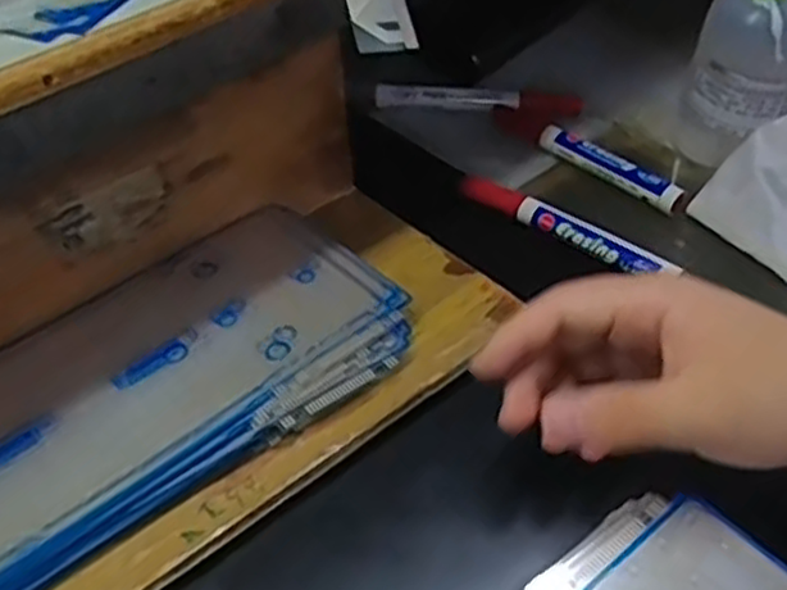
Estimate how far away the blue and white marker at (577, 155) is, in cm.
52.6
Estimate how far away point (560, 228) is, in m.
0.468
